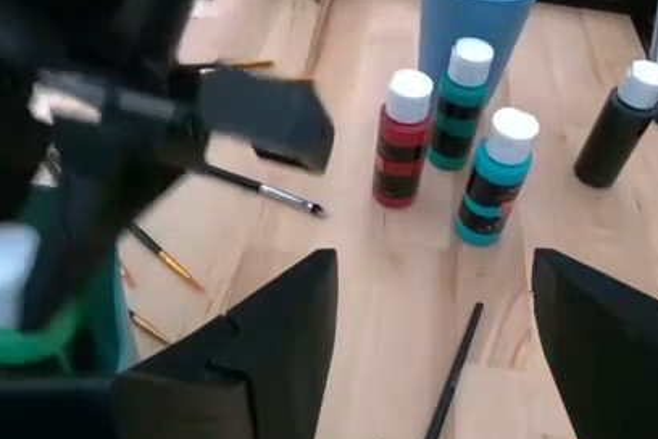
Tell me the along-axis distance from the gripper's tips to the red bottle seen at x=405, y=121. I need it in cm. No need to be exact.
It's 22 centimeters.
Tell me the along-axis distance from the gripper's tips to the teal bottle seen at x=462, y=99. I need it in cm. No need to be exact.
It's 26 centimeters.
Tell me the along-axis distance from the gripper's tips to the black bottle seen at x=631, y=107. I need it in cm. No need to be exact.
It's 25 centimeters.
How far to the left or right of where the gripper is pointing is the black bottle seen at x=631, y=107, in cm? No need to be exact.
That's 15 centimeters to the right.
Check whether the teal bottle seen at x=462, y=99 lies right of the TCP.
Yes
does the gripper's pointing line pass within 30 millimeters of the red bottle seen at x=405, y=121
Yes
